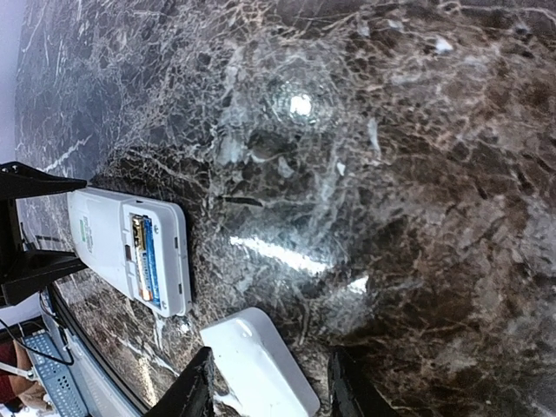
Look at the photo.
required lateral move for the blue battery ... left
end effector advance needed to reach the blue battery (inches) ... 1.6
